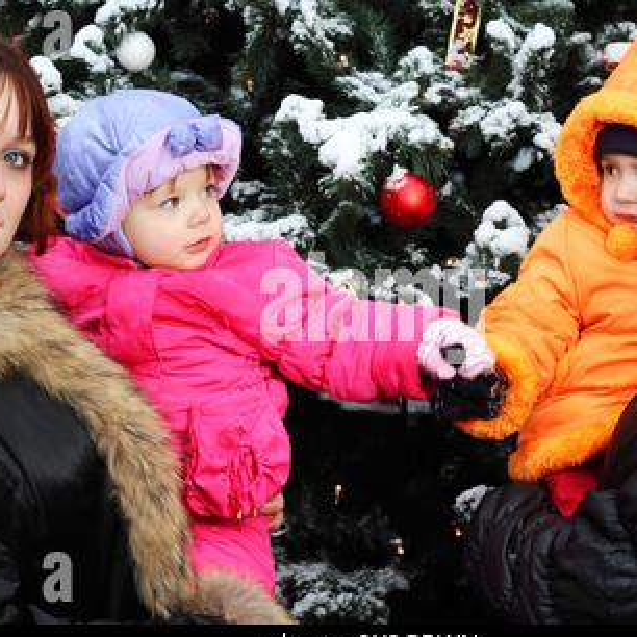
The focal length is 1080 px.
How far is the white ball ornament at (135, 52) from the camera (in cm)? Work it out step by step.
Opposite edges: (136, 31), (136, 72)
Real size ≈ 10.4 cm
Size in the image = 72 - 31 = 41 px
Depth = focal length · real size / size in the image = 1080 · 10.4 / 41 = 274.0 cm
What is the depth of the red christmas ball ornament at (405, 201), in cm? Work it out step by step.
Opposite edges: (407, 169), (407, 228)
Real size ≈ 13.5 cm
Size in the image = 228 - 169 = 59 px
Depth = focal length · real size / size in the image = 1080 · 13.5 / 59 = 247.1 cm
